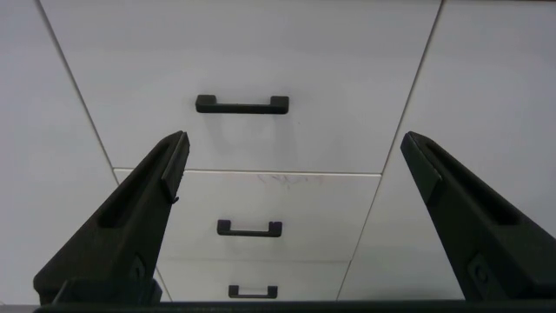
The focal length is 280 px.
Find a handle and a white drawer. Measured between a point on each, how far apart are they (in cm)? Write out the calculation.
Handle: pixel (207, 105), depth ~ 30.2 cm
White drawer: pixel (200, 281), depth ~ 57.0 cm
Difference across the image ~ 30.7 cm
Depth difference = 57.0 - 30.2 = 26.8 cm
Straight-line distance = sqrt(difference across the image**2 + depth difference**2) = sqrt(30.7**2 + 26.8**2) = 40.8 cm
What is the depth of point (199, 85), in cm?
30.5
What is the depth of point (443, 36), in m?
0.271
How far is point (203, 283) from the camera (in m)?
0.575
